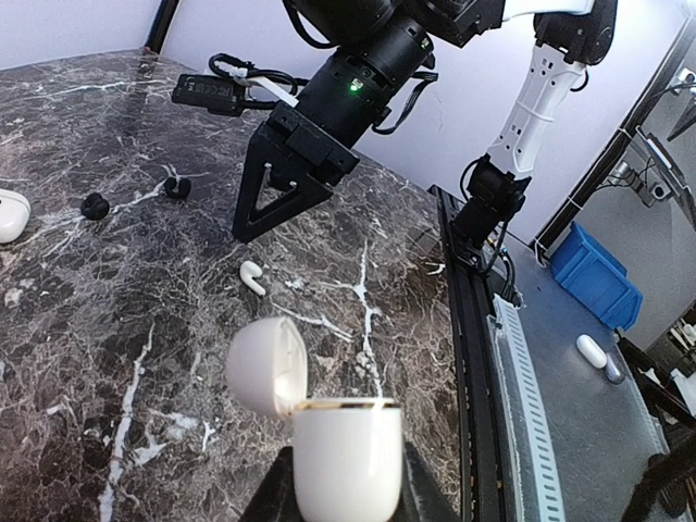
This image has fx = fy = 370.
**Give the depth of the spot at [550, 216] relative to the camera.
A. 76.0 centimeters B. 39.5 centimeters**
A. 76.0 centimeters

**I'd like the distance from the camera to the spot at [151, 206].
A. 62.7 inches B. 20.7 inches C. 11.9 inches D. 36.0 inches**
C. 11.9 inches

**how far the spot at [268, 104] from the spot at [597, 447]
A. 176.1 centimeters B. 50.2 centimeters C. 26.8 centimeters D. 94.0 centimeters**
B. 50.2 centimeters

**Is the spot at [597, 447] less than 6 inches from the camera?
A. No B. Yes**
A. No

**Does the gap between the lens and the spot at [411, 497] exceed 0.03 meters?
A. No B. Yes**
B. Yes

